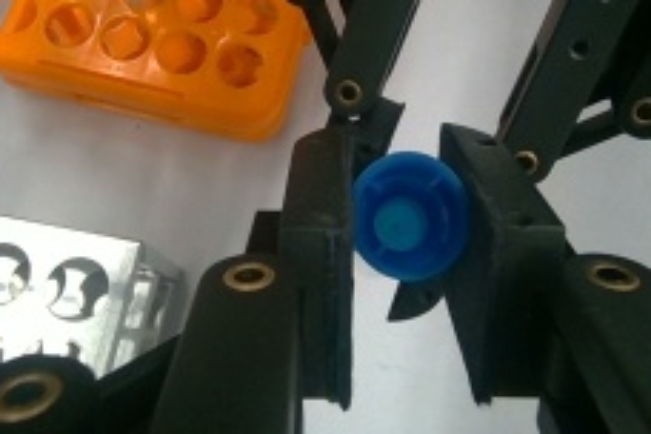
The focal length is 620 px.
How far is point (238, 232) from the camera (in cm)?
26.4
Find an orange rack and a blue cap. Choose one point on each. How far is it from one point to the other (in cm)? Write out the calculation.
Orange rack: pixel (192, 61), depth ≈ 23.9 cm
Blue cap: pixel (409, 198), depth ≈ 8.4 cm
Gap across the image ≈ 7.5 cm
Depth gap = 23.9 − 8.4 = 15.5 cm
Total distance = √(gap across the image² + depth gap²) = √(7.5² + 15.5²) = 17.2 cm
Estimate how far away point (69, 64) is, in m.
0.229
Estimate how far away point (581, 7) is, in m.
0.101
